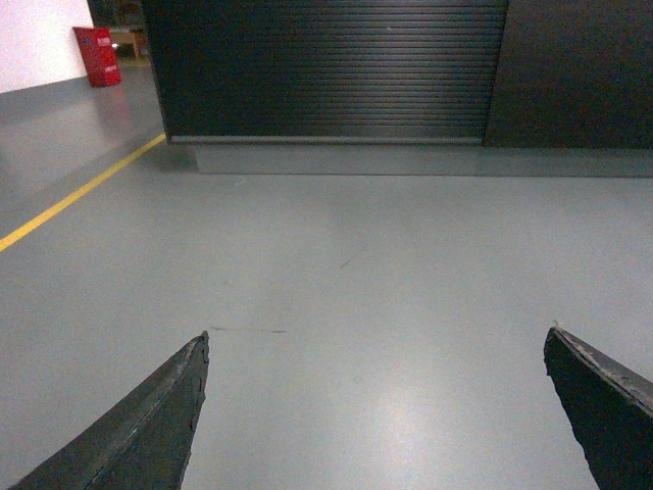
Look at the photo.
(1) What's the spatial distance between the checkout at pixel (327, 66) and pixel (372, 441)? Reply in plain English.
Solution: My estimate is 1.39 metres.
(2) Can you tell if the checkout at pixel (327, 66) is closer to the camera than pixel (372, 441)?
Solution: No
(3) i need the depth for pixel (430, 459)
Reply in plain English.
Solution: It's roughly 0.70 metres from the lens.
